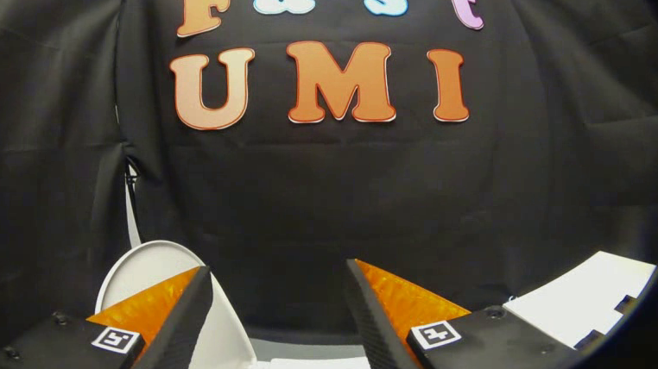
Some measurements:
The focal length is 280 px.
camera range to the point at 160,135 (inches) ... 44.2
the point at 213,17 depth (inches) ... 39.1
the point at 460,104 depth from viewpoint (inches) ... 43.4
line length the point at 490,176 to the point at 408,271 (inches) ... 24.2
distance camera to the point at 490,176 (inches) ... 45.7
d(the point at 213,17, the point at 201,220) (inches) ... 42.6
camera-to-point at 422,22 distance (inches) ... 41.3
